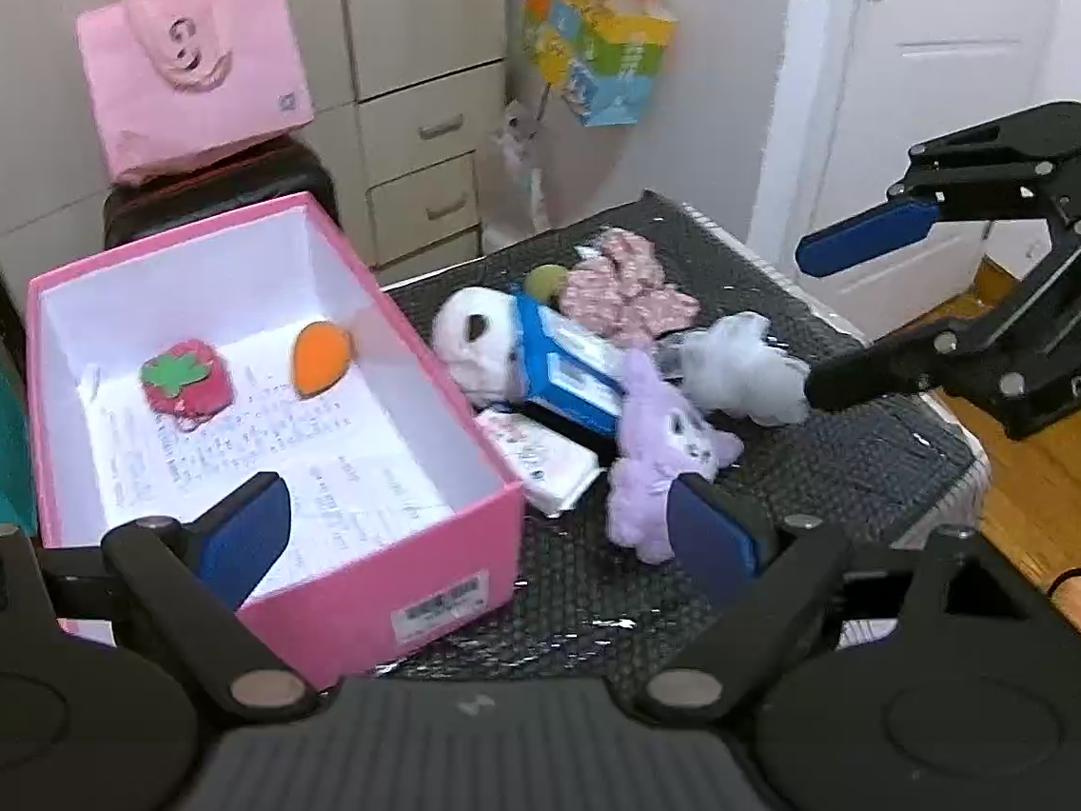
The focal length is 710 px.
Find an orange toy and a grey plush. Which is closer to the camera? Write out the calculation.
Orange toy: at (323, 354), depth ≈ 46.5 cm
Grey plush: at (744, 364), depth ≈ 42.2 cm
Depths: 42.2 < 46.5
Answer: grey plush
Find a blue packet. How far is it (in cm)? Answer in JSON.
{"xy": [573, 373], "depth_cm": 40.6}
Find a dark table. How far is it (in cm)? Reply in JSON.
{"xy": [892, 454], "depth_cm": 41.5}
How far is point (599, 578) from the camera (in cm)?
36.8
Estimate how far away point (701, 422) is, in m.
0.409
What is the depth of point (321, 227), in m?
0.458
